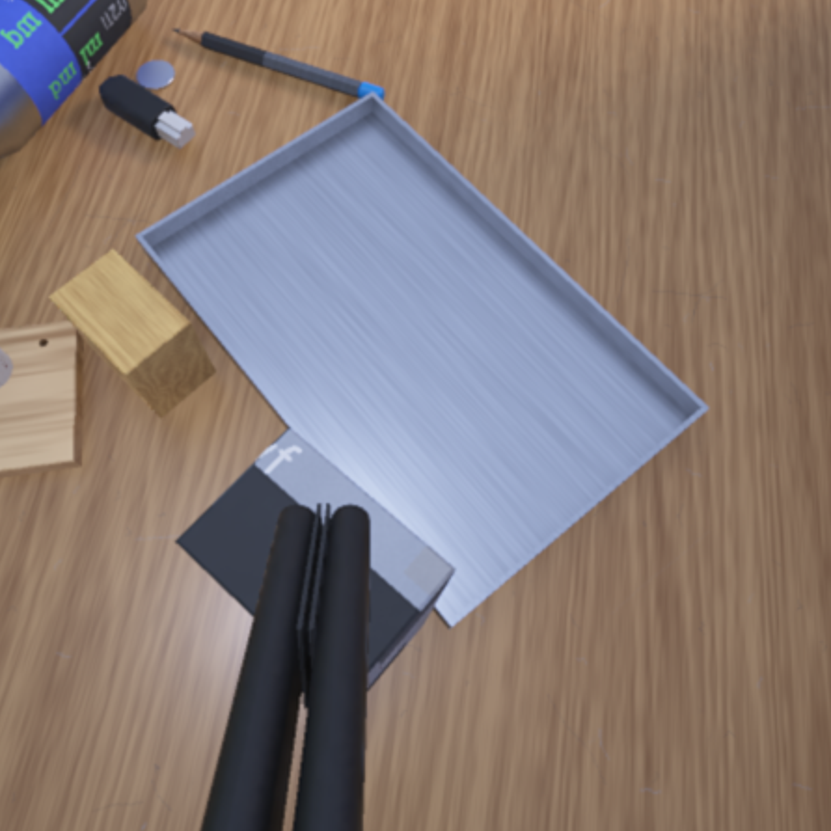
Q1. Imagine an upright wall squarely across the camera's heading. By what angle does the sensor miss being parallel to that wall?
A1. approx. 67°

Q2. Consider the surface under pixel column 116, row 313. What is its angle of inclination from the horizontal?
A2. approx. 0°

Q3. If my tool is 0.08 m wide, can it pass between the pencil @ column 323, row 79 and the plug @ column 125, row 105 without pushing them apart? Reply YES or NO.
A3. NO

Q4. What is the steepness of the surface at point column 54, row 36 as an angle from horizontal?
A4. approx. 60°

